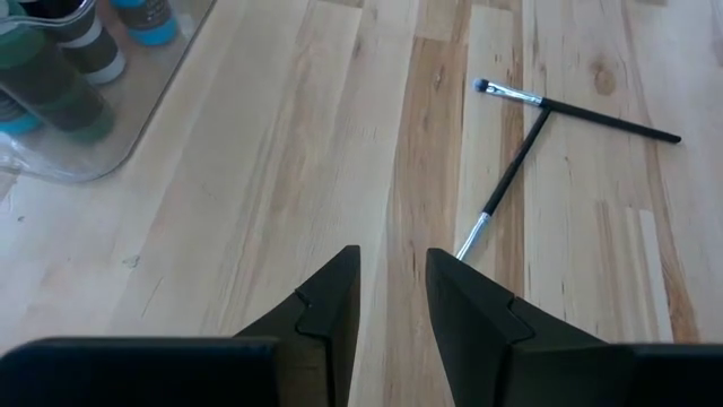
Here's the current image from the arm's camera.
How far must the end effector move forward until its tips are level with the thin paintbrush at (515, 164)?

143 millimetres

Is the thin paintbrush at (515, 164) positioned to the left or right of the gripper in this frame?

right

